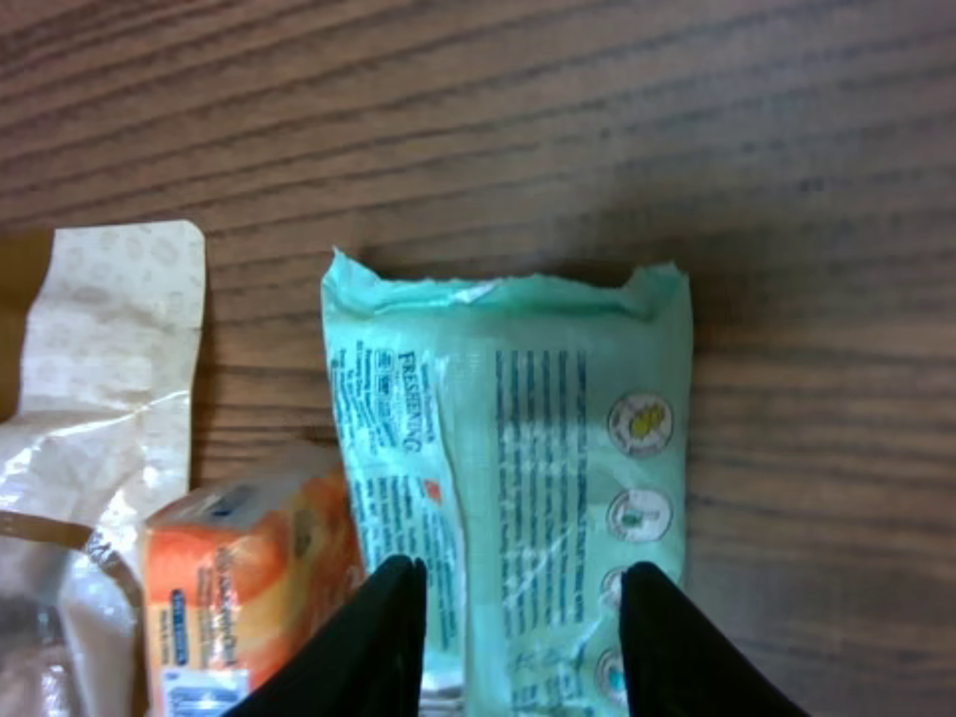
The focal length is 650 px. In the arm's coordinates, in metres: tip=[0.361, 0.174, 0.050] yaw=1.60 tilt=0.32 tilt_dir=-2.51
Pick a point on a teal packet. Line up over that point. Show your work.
Teal packet: at (508, 379)
Spot straight below the gripper: (557, 508)
Gap right in the picture ≈ -0.010 m
Gap up in the picture ≈ 0.025 m
Picture right, in the arm's axes = (cos(yaw), sin(yaw)) = (cos(1.60), sin(1.60)) = (-0.029, 1.000)
Picture up, in the arm's axes = (-sin(yaw), cos(yaw)) = (-1.000, -0.029)
Move = gap right · picture right + gap up · picture up = -0.010 · (-0.029, 1.000) + 0.025 · (-1.000, -0.029) = (-0.025, -0.011) m
New position = tip + move = (0.361, 0.174) + (-0.025, -0.011) = (0.336, 0.163) m
Length of the move = √((-0.025)² + (-0.011)²) = 0.027 m
Lined up before the move (within 0.02 m)? 0.027 ≥ 0.02, so no
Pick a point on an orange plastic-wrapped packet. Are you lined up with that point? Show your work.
Orange plastic-wrapped packet: at (251, 550)
Spot straight below the gripper: (557, 508)
Gap right in the picture ≈ -0.051 m
Gap up in the picture ≈ -0.003 m
Picture right, in the arm's axes = (cos(yaw), sin(yaw)) = (cos(1.60), sin(1.60)) = (-0.029, 1.000)
Picture up, in the arm's axes = (-sin(yaw), cos(yaw)) = (-1.000, -0.029)
Move = gap right · picture right + gap up · picture up = -0.051 · (-0.029, 1.000) + (-0.003) · (-1.000, -0.029) = (0.004, -0.051) m
New position = tip + move = (0.361, 0.174) + (0.004, -0.051) = (0.365, 0.123) m
Length of the move = √(0.004² + (-0.051)²) = 0.051 m
Lined up (within 0.02 m)? 0.051 ≥ 0.02, so no
